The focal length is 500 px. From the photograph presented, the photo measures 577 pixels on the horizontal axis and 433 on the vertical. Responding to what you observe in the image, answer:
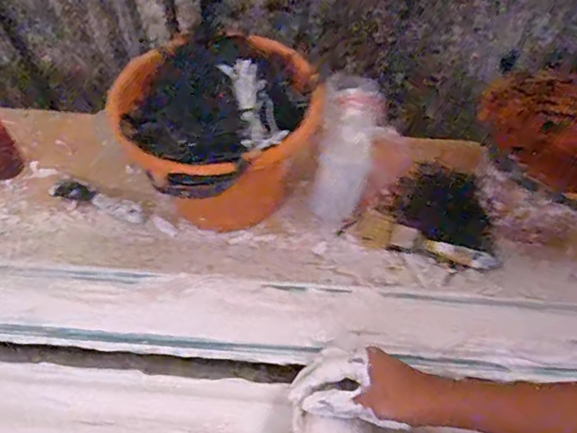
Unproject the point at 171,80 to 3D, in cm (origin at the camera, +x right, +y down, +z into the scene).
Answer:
(-16.1, -18.6, 68.3)

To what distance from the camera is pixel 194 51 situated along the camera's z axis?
68.1cm

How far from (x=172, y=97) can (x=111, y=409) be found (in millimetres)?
404

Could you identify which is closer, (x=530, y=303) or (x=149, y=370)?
(x=149, y=370)

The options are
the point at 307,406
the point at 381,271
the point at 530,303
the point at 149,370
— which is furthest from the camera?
the point at 381,271

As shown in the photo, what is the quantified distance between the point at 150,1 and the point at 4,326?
0.891 m

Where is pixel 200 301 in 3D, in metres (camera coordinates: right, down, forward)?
(-0.114, 0.110, 0.643)

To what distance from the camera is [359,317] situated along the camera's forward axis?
2.085 feet

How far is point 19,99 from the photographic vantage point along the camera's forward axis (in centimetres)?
148.4

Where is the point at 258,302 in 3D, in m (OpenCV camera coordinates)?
(-0.040, 0.112, 0.651)

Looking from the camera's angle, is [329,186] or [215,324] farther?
[329,186]

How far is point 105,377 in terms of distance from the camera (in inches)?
23.26

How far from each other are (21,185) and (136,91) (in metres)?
0.303

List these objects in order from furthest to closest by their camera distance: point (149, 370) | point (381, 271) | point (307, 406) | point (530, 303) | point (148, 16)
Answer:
1. point (148, 16)
2. point (381, 271)
3. point (530, 303)
4. point (149, 370)
5. point (307, 406)

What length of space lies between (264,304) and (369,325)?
5.43 inches

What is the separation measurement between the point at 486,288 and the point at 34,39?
52.17 inches

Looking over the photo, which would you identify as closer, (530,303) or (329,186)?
(530,303)

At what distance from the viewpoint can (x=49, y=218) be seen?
0.786 metres

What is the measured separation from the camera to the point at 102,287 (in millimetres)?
653

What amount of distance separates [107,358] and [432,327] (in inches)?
15.93

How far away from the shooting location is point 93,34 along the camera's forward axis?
1348 mm

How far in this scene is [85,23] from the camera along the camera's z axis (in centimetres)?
132.8

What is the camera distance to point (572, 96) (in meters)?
0.549
